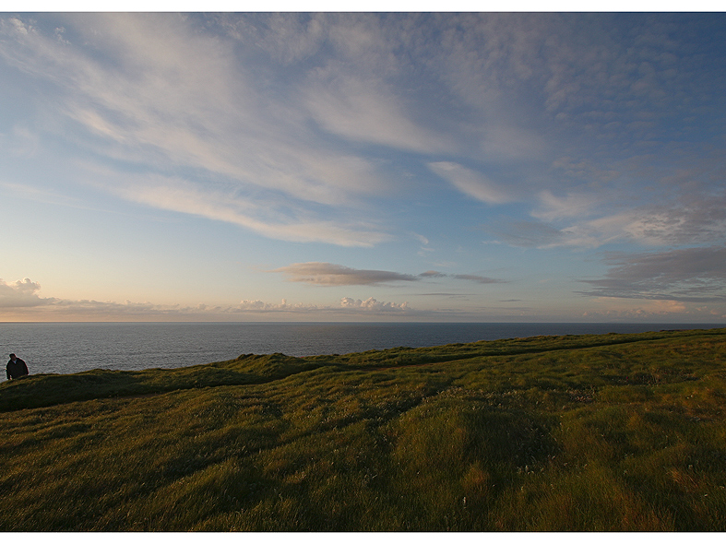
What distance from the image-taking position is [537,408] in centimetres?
1311

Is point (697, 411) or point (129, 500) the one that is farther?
point (697, 411)

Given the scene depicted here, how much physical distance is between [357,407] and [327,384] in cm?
795

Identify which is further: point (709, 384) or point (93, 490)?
point (709, 384)

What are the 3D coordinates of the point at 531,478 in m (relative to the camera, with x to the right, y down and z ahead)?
(3.48, 4.38, 7.40)

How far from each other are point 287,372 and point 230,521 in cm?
2858

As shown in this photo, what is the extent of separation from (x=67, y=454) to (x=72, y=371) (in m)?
85.5

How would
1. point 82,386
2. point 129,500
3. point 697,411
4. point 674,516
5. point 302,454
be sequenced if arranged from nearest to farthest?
point 674,516
point 129,500
point 302,454
point 697,411
point 82,386

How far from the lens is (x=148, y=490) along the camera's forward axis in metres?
7.18

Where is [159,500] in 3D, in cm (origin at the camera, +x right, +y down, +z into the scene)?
(-422, 472, 658)

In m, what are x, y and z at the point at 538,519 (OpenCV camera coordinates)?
(2.92, 4.23, 5.98)

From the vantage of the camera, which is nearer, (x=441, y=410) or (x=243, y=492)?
(x=243, y=492)

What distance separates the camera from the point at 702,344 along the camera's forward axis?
3570cm

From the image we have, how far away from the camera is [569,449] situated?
28.6 feet

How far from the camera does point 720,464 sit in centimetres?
718

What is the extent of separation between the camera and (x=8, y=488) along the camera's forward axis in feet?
24.2

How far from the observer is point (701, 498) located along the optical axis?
6011 mm

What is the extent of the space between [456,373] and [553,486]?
59.2 feet

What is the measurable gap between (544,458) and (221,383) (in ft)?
88.1

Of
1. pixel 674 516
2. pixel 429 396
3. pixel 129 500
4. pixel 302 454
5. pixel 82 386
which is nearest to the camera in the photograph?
pixel 674 516

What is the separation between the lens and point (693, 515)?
569 cm

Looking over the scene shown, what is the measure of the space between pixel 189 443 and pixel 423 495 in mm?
7514

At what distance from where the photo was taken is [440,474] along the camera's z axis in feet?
25.5
